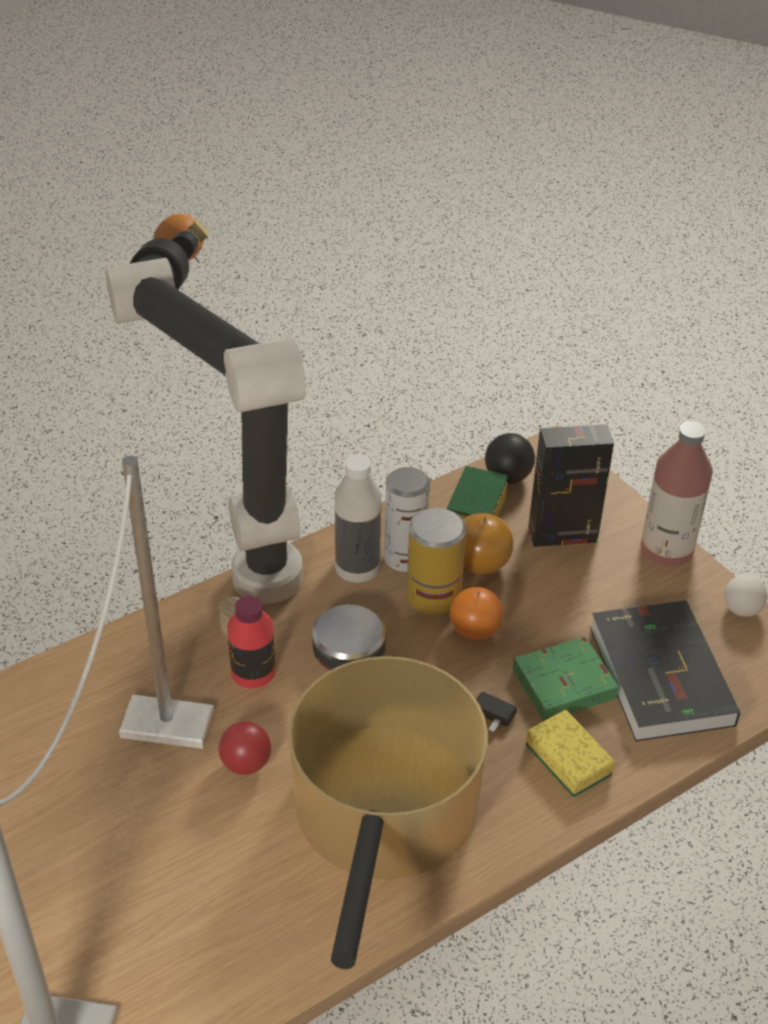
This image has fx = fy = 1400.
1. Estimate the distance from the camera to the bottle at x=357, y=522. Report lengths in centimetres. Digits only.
165
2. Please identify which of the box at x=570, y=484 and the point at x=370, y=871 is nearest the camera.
point at x=370, y=871
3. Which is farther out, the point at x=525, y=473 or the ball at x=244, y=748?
point at x=525, y=473
